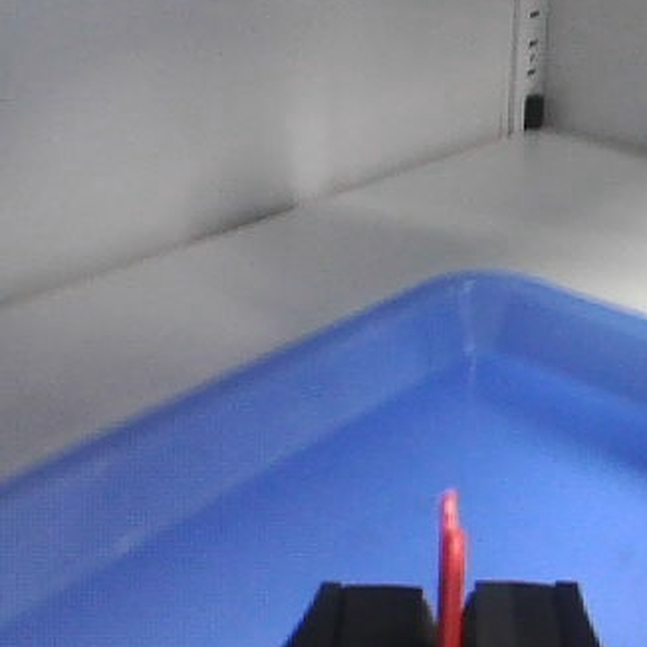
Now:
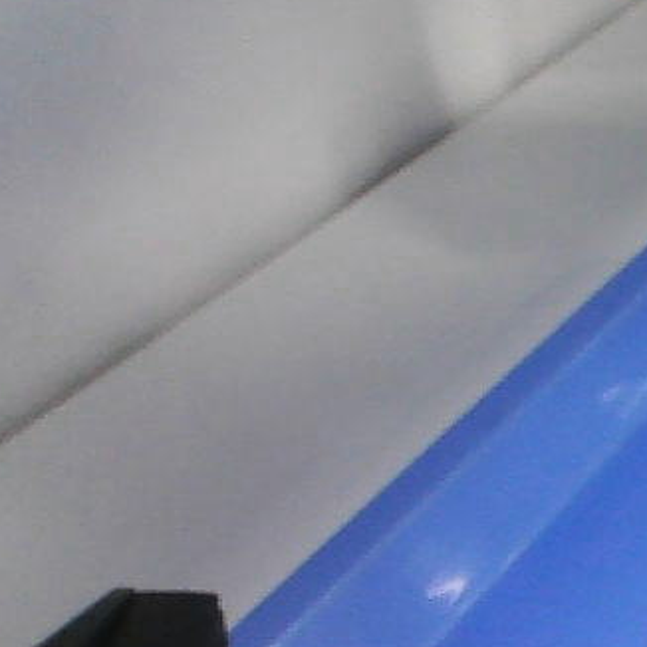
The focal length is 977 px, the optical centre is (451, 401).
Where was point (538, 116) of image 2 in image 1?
[341, 213]
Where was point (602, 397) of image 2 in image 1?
[320, 393]
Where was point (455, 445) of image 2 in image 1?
[201, 399]
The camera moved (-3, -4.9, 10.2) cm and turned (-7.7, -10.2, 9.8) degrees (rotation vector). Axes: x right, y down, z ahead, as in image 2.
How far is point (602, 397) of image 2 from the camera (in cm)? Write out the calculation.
In image 1: (320, 393)
Lens distortion: small
Corrected for the turn = (320, 393) rotated by (7.7, 10.2, -9.8) degrees = (483, 269)
Parallax in y = 269 - 397 = -128 px
Pixels from centre = 269 - 401 = -132 px
Depth = (focal length * move down - pixels from centre * move ahead) / parallax = (977 * (-4.9) - (-132) * 10.2) / (-128) = (-4787.3 - (-1346.4)) / (-128) = -3440.9 / (-128) = 26.9 cm
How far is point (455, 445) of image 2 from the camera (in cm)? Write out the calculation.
In image 1: (201, 399)
Lens distortion: small
Corrected for the turn = (201, 399) rotated by (7.7, 10.2, -9.8) degrees = (371, 296)
Parallax in y = 296 - 445 = -149 px
Pixels from centre = 296 - 401 = -105 px
Depth = (focal length * move down - pixels from centre * move ahead) / parallax = (977 * (-4.9) - (-105) * 10.2) / (-149) = (-4787.3 - (-1071)) / (-149) = -3716.3 / (-149) = 24.9 cm
